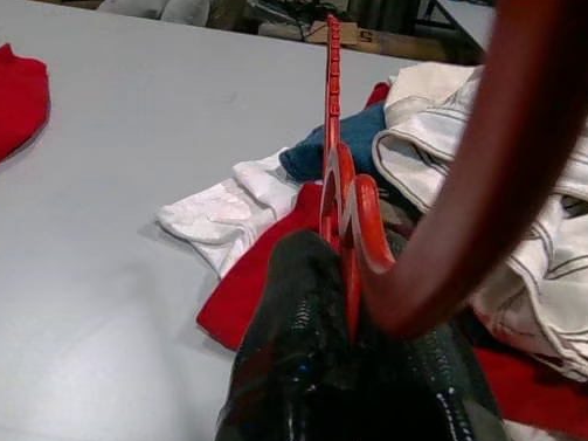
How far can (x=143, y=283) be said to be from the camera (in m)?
0.256

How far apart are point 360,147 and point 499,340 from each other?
0.480 feet

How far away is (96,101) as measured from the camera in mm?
437

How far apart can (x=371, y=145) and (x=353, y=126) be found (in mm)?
42

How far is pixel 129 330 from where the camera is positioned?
0.230 metres

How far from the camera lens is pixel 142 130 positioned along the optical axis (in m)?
0.399

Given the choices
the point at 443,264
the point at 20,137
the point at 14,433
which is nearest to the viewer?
the point at 443,264

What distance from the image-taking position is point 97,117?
1.346 feet

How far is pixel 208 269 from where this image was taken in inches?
10.57

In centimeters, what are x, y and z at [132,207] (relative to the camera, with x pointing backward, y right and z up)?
(-30.9, -10.4, 0.8)

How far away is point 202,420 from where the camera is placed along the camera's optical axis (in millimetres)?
198

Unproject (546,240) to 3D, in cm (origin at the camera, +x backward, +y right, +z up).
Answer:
(-21.1, 11.4, -0.9)

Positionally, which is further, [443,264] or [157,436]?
[157,436]

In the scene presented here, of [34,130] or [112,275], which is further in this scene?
[34,130]

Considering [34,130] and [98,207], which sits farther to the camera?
[34,130]

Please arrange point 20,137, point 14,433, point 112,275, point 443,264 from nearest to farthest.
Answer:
1. point 443,264
2. point 14,433
3. point 112,275
4. point 20,137

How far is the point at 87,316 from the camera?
0.768 feet

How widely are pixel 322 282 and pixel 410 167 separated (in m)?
0.216

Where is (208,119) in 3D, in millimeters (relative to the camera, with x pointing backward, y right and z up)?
(-432, -77, 91)

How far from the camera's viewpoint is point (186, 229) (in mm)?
289

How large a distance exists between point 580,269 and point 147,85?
1.366 feet

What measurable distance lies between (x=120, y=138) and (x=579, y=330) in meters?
0.338
